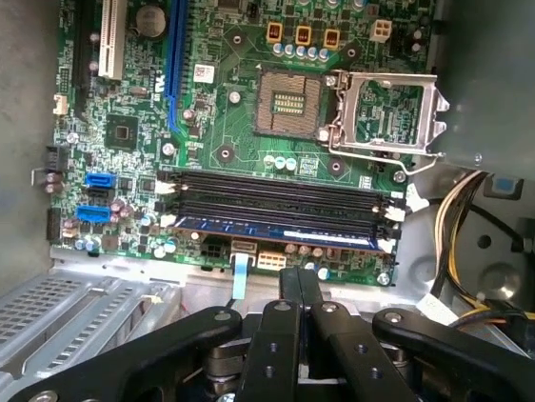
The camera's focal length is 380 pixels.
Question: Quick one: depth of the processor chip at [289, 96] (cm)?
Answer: I'd estimate 24.7 cm.

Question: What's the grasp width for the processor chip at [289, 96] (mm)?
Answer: 40 mm

